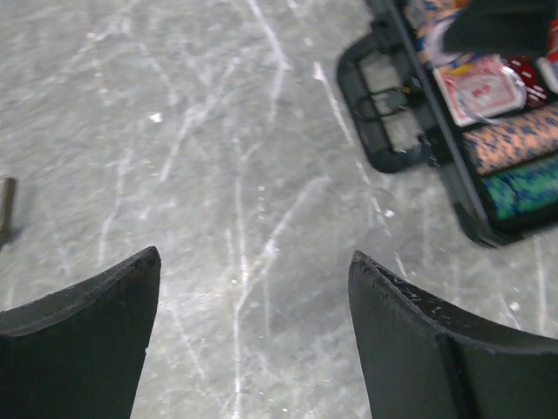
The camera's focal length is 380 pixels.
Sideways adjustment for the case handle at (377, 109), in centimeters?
10.8cm right.
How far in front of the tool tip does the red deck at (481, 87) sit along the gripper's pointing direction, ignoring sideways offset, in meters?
0.234m.
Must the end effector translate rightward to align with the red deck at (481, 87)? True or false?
True.
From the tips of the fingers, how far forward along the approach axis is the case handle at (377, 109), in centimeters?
22.9cm.
